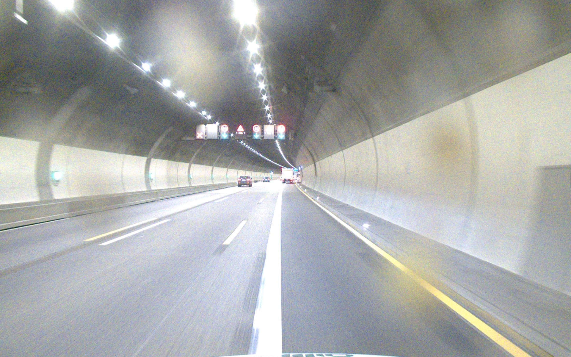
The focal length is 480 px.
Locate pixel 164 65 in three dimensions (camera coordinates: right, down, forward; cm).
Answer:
(-759, -629, 2893)

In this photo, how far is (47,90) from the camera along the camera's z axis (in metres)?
23.1

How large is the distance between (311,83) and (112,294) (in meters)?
19.6

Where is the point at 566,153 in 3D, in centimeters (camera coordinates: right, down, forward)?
(380, -30, 659)

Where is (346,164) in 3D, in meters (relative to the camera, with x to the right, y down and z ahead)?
(3.39, -0.64, 28.98)

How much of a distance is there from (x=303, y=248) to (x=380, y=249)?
1.69 metres

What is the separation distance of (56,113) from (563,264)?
25.1 m

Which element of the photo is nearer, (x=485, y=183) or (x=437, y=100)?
(x=485, y=183)

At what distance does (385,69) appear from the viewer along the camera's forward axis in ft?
45.6

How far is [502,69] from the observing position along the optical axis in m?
7.99

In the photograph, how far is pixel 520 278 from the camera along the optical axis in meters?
6.90

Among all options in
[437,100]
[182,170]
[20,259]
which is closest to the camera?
[20,259]

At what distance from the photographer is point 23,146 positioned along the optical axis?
77.8 feet

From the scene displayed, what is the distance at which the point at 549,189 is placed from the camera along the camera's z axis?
6948 mm

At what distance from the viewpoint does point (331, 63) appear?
722 inches

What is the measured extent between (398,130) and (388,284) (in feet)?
30.4

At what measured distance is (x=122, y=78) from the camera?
27.9m

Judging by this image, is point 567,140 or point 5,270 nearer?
point 567,140

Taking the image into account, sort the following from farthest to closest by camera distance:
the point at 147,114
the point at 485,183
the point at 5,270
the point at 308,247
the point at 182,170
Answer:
the point at 182,170 > the point at 147,114 > the point at 308,247 > the point at 485,183 > the point at 5,270

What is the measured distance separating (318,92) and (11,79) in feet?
42.5

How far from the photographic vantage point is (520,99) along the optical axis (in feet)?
25.2

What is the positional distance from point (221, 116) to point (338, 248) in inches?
1746

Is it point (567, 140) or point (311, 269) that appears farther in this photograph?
point (311, 269)
